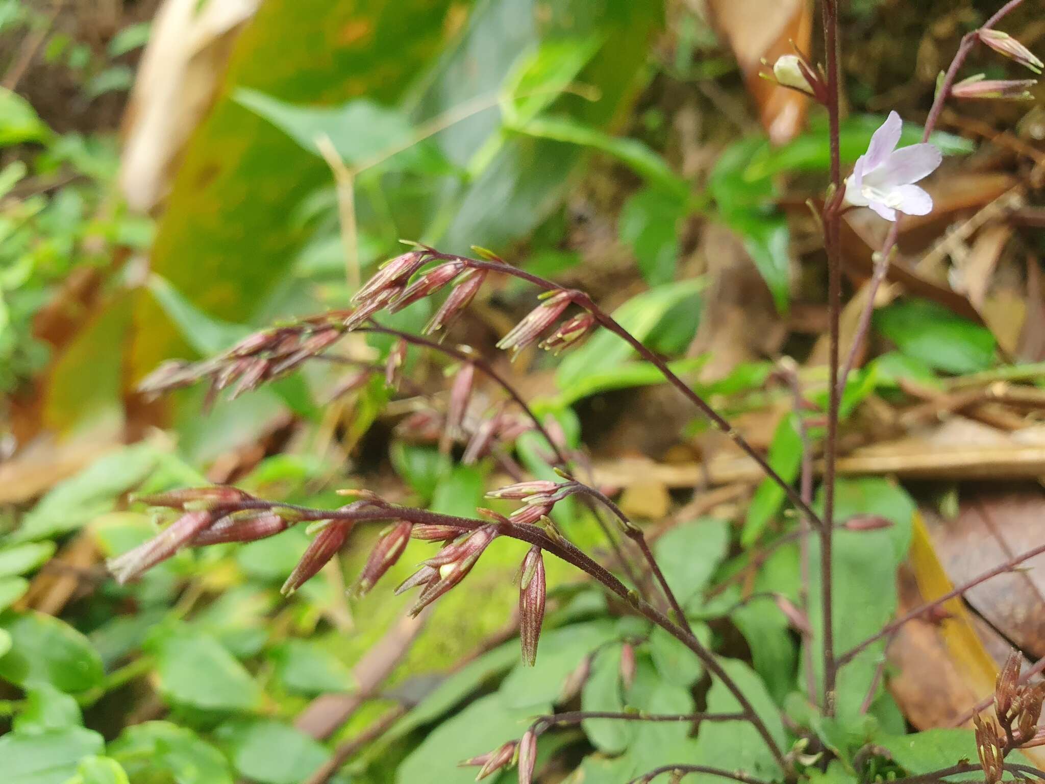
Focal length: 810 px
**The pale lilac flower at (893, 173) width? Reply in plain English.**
The width across the pale lilac flower at (893, 173) works out to 1.3 centimeters.

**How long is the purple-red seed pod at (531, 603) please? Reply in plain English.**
From one end to the other, the purple-red seed pod at (531, 603) is roughly 1.3 centimeters.

